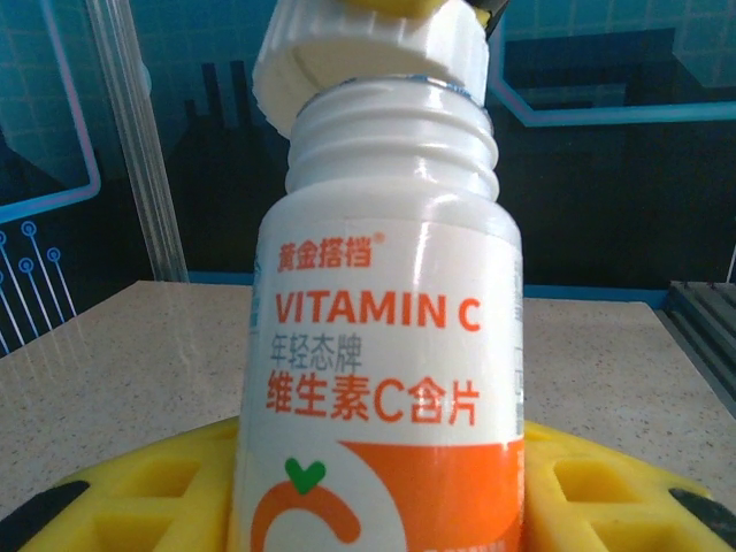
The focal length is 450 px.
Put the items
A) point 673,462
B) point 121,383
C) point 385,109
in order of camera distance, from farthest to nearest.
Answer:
point 121,383 → point 673,462 → point 385,109

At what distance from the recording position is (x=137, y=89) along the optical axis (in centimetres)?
62.5

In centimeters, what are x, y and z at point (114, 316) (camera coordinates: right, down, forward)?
(-32.8, 5.4, 57.4)

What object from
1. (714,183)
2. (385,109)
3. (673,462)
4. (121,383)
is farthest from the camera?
(714,183)

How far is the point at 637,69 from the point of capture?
19.32 inches

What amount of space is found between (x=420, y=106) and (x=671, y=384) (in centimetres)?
42.0

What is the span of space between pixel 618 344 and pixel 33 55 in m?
0.721

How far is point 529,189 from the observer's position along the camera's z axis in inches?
22.19

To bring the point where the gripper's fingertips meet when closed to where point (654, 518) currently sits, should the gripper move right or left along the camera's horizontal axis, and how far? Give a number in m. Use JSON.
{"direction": "right", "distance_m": 0.033}

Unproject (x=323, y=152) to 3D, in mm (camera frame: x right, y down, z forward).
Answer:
(-6, -17, 63)

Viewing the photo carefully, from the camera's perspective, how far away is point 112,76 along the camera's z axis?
2.004 feet

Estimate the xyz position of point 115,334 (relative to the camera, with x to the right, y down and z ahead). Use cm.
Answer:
(-30.1, 7.0, 53.0)

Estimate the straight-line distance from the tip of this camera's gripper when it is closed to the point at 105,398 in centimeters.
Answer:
40.9

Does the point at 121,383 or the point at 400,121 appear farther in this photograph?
the point at 121,383

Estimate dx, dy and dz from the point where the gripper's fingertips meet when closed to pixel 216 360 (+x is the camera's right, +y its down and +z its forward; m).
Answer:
(-0.157, 0.054, 0.369)

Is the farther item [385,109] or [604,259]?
[604,259]

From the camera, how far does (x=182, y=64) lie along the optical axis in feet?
2.011

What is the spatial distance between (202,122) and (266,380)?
0.665 meters

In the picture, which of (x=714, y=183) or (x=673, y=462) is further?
(x=714, y=183)

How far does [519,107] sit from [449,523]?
56.2 centimetres

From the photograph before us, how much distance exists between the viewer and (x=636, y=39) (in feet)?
1.578

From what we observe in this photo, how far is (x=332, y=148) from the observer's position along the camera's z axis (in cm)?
6.2

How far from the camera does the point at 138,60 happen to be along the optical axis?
24.36 inches

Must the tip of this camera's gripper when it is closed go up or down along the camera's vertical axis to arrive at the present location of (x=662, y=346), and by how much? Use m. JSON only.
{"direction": "down", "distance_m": 0.036}

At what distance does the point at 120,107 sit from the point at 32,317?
308 millimetres

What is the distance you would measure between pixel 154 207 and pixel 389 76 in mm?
703

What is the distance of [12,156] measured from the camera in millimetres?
498
